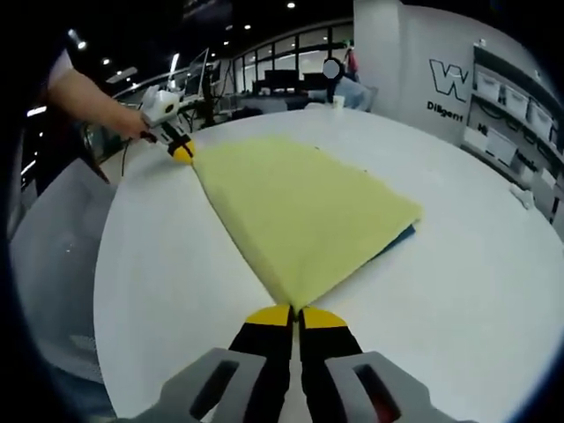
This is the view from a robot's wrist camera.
Input: Is distance camera to the spot at pixel (235, 137) smaller than 800 mm? (yes/no)
Output: Yes.
Input: Is distance camera to the spot at pixel (375, 101) smaller than 900 mm? (yes/no)
Output: No.
Input: Is distance camera to the spot at pixel (268, 137) smaller than 900 mm? (yes/no)
Output: Yes.
Input: Is distance camera to the spot at pixel (440, 264) smaller than 300 mm? (yes/no)
Output: Yes.
Input: Is distance camera to the spot at pixel (374, 164) smaller than 200 mm? (yes/no)
Output: No.
Input: Is distance camera to the spot at pixel (219, 293) smaller than 56 mm? (yes/no)
Output: No.
Input: How far does the spot at pixel (374, 143) lie from the point of view of this shot (mm)?
Output: 414 mm.
